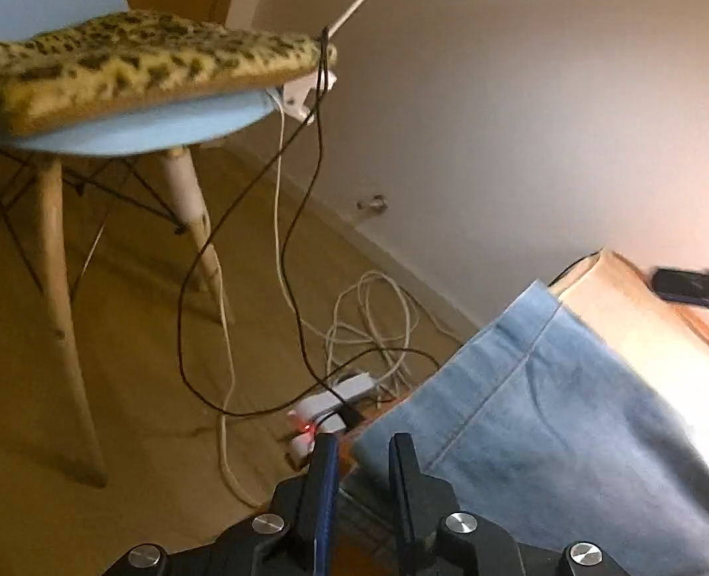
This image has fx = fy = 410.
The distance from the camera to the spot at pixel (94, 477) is 406 millimetres.
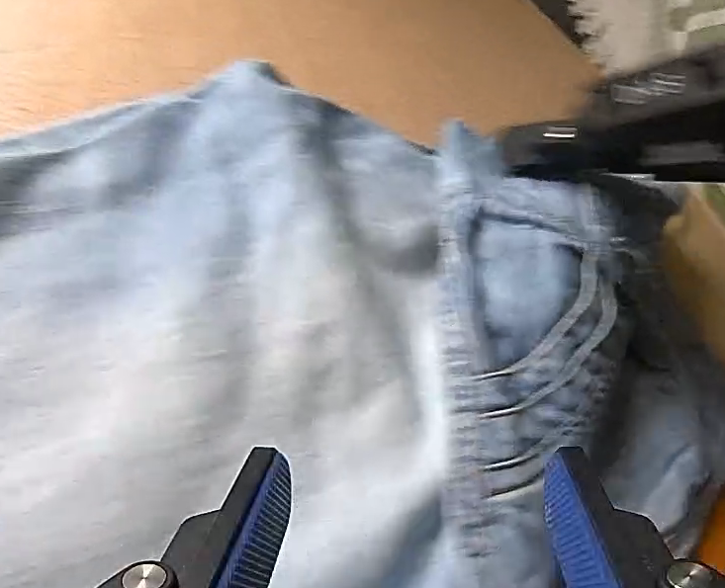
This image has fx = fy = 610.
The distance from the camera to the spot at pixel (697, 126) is 158 millimetres.
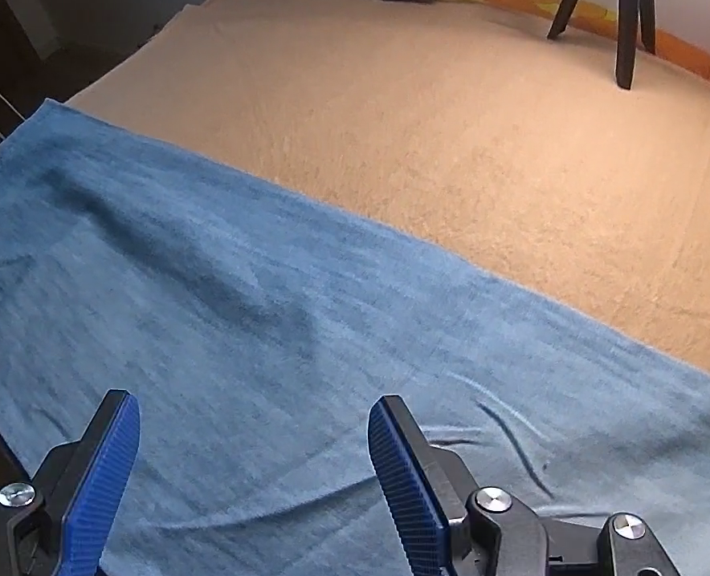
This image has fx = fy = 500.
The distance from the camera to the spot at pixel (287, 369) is 236 millimetres.
